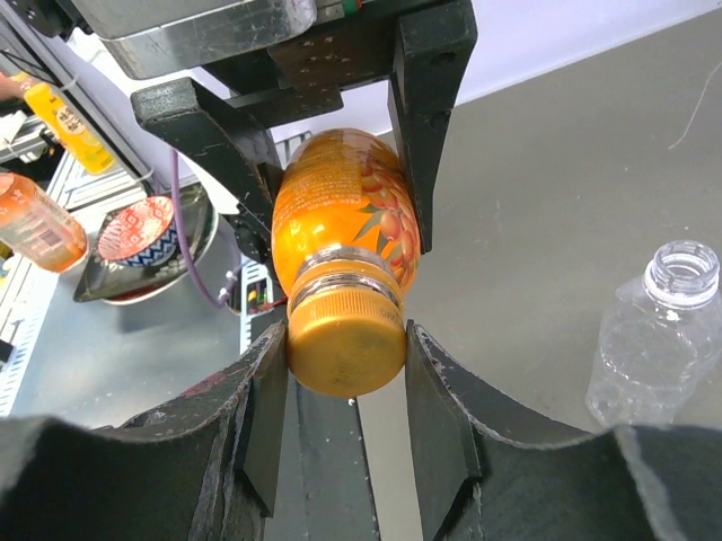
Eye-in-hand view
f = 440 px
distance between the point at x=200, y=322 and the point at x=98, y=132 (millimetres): 363
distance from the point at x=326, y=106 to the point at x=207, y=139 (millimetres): 75
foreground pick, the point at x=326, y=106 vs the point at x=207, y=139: point at x=207, y=139
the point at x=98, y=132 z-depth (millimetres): 682
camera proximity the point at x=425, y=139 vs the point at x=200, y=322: point at x=425, y=139
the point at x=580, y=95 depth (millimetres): 622
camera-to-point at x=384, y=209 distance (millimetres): 165
